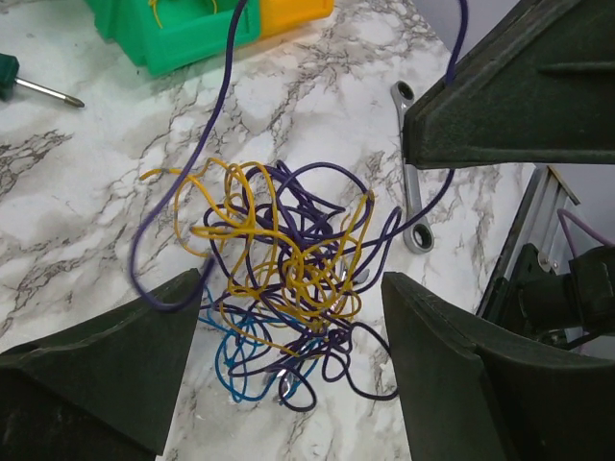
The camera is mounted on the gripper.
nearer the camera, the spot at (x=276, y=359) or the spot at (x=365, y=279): spot at (x=276, y=359)
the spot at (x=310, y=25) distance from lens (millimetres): 437
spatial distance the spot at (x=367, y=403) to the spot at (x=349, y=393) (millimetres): 20
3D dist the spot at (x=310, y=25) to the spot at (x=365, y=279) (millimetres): 303
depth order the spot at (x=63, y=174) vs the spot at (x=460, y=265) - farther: spot at (x=460, y=265)
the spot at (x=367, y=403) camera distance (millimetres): 317
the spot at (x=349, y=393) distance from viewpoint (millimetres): 312
